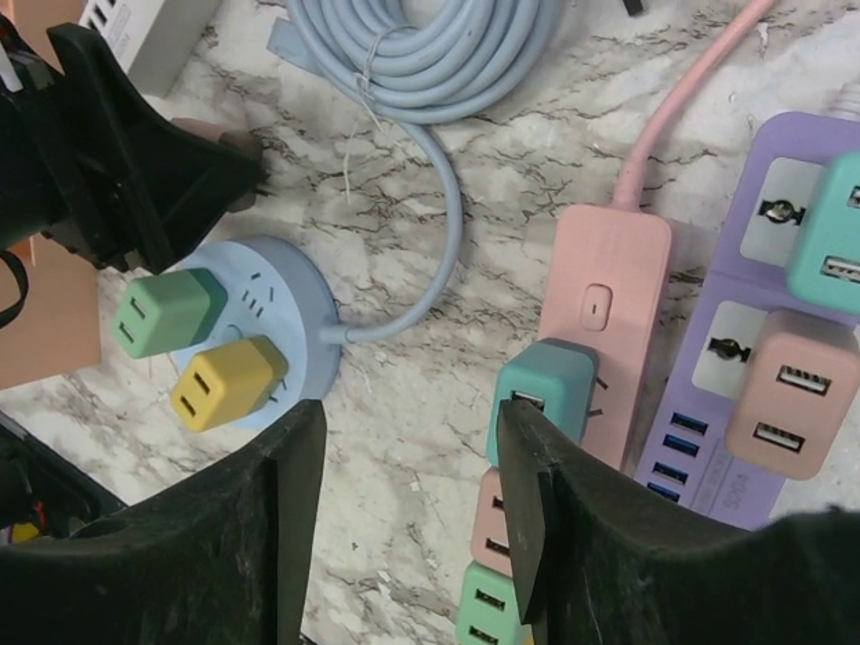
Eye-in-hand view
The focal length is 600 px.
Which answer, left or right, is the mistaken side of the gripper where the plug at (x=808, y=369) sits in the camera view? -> left
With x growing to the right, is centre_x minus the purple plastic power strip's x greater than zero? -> no
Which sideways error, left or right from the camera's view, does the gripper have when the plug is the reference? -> left
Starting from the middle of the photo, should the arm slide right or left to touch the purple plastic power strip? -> right
